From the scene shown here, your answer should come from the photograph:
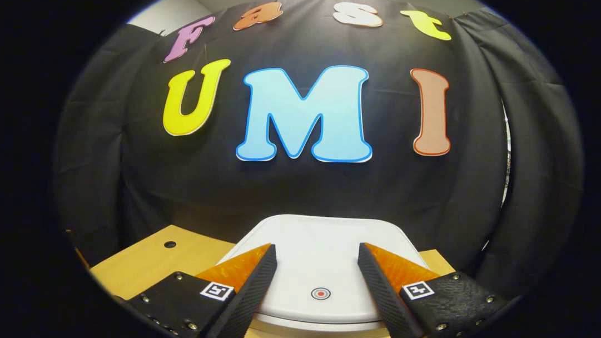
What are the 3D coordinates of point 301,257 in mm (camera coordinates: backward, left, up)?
(-174, 2, -111)

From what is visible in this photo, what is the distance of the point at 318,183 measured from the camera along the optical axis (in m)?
0.467

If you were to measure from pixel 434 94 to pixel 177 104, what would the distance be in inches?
34.99

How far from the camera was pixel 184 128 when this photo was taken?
1.680 feet

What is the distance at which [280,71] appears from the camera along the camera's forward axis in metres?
0.443

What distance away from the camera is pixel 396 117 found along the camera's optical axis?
0.410 m

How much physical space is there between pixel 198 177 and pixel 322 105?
0.472m

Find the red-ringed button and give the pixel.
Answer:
(321, 293)

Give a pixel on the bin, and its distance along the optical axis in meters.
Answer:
(316,266), 0.157 meters

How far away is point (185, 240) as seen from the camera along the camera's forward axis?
56.8 cm

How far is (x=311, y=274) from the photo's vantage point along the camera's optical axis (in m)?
0.142

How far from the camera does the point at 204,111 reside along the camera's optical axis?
1.624 ft

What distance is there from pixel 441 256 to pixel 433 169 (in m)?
0.402

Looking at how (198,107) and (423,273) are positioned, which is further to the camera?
(198,107)

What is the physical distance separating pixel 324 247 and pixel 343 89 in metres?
0.416

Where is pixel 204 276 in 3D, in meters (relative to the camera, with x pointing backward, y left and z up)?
(-0.080, 0.063, -0.076)

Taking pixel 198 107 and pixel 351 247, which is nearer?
pixel 351 247

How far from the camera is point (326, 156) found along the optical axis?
0.439 m
